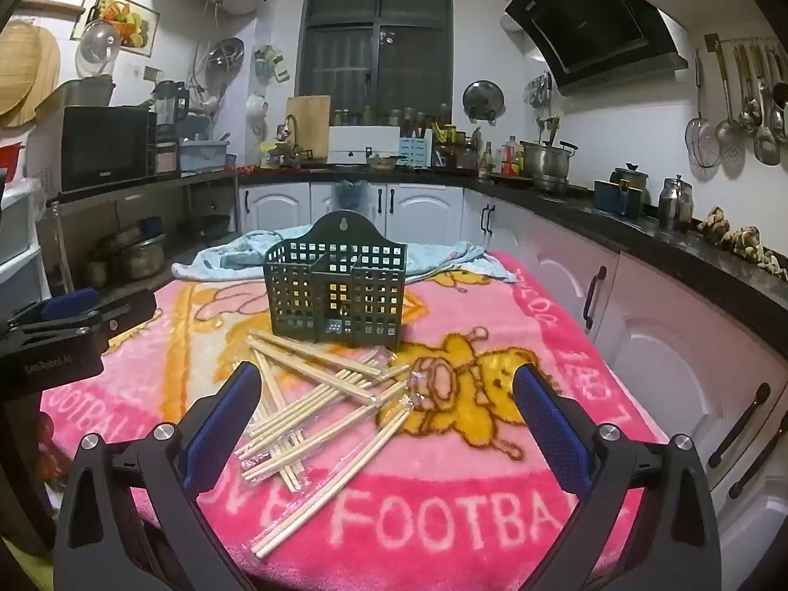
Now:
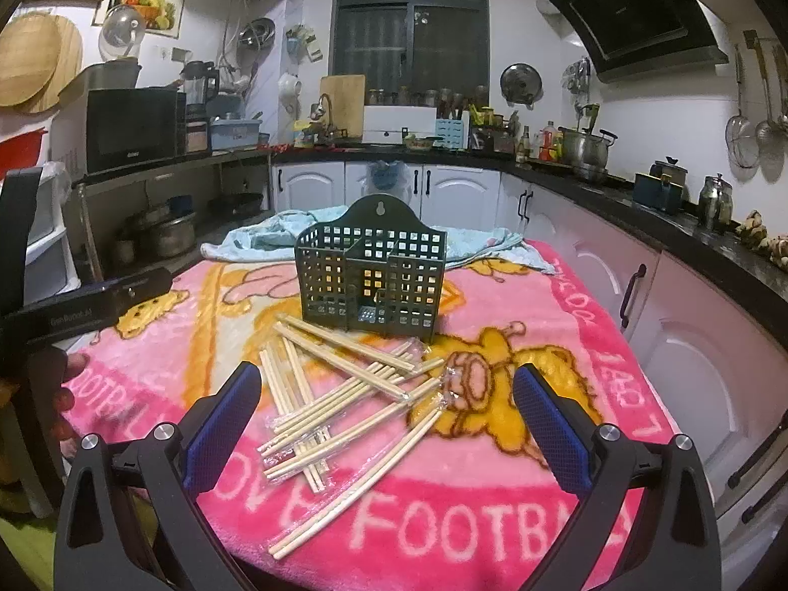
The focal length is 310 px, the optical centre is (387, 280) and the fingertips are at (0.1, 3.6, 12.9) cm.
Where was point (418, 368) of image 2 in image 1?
[385, 374]
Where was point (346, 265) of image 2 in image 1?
[313, 279]
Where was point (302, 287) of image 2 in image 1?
[271, 302]
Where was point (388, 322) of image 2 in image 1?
[354, 332]
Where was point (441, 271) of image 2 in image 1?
[402, 281]
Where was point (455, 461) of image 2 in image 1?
[425, 458]
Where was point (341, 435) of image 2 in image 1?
[314, 437]
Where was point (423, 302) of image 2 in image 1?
[387, 311]
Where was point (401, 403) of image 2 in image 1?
[370, 406]
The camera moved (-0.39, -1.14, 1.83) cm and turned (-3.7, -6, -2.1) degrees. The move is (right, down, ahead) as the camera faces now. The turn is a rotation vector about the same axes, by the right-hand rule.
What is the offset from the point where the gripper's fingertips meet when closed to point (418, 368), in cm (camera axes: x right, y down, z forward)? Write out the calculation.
Same point in image 1: (385, 374)
Lens distortion: small
Corrected for the turn = (385, 374) rotated by (3.7, 6, 2.1) degrees = (414, 353)
Disparity in y = 353 − 368 = -15 px
Pixels from centre = 353 − 280 = 73 px
Depth = (focal length × move down − pixels from centre × move ahead) ÷ disparity = (310 × (-1.14) − 73 × 1.83) ÷ (-15) = (-353.4 − 133.59) ÷ (-15) = -486.99 ÷ (-15) = 32.5 cm
Right of the camera ≈ 3.3 cm
Down from the camera ≈ 9.5 cm
Offset = (right, down, depth) − fingertips = (3.3, 9.5, 32.5) − (0.1, 3.6, 12.9) = (3.2, 5.9, 19.6) cm
Would closing now pinch that exact spot? no
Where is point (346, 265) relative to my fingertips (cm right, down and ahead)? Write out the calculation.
Same point in image 1: (313, 279)
Lens distortion: small
Corrected for the turn = (313, 279) rotated by (3.7, 6, 2.1) degrees = (347, 257)
Disparity in y = 257 − 265 = -8 px, too small to triangulate
Depth by eye ≈ 34.8 cm
Right of the camera = (x − centre x) × depth ÷ focal length = (346 − 387) × 34.8 ÷ 310 = -4.6 cm
Down from the camera = (y − centre y) × depth ÷ focal length = (265 − 280) × 34.8 ÷ 310 = -1.7 cm
Offset = (right, down, depth) − fingertips = (-4.6, -1.7, 34.8) − (0.1, 3.6, 12.9) = (-4.7, -5.3, 21.9) cm
Would closing now pinch that exact spot? no
